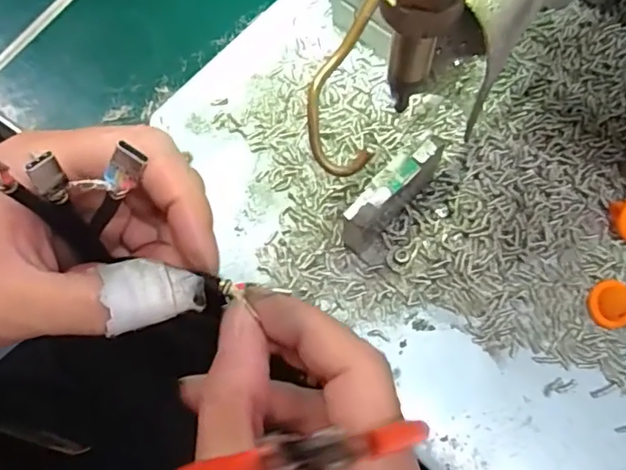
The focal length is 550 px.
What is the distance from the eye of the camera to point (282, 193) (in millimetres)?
256

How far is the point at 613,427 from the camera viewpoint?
0.218 metres

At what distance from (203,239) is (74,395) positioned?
0.944 ft

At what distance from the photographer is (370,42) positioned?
10.88 inches

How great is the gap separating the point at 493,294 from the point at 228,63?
0.172m

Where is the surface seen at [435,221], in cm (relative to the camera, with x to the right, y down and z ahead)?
(5.4, -0.6, 24.1)

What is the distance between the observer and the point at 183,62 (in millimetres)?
297

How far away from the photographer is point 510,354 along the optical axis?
0.229 metres

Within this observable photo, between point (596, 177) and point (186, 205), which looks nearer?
point (186, 205)

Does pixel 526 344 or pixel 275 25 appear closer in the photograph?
pixel 526 344

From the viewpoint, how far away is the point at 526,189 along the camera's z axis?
0.245 metres

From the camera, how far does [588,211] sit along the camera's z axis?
24.4cm

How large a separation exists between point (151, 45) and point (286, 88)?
0.088 meters

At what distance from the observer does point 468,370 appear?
22.8 cm

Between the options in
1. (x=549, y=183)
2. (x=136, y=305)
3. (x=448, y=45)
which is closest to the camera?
(x=136, y=305)

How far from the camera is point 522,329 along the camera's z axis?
0.231 metres

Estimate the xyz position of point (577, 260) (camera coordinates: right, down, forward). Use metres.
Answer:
(0.117, 0.011, 0.238)

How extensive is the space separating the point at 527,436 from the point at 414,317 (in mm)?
65

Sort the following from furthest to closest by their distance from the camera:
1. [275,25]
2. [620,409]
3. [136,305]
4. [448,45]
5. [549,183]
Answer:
[275,25] → [549,183] → [620,409] → [448,45] → [136,305]

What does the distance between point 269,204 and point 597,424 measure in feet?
0.546

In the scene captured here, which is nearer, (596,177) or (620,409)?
(620,409)

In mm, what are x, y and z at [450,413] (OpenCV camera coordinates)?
(56, 73, 223)

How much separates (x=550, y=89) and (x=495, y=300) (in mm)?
109
